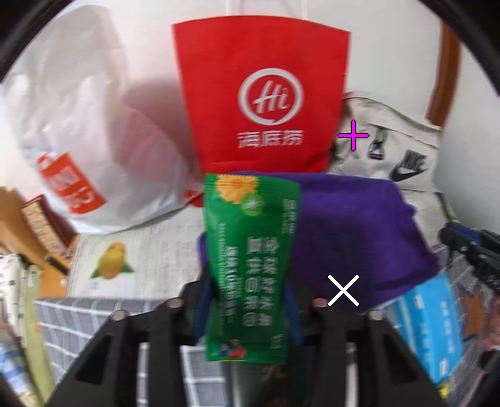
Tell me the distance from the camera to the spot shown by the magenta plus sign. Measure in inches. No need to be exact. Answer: 11 in
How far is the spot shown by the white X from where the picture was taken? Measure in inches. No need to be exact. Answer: 8 in
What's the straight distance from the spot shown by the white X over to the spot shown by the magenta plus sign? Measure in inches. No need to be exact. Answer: 10 in
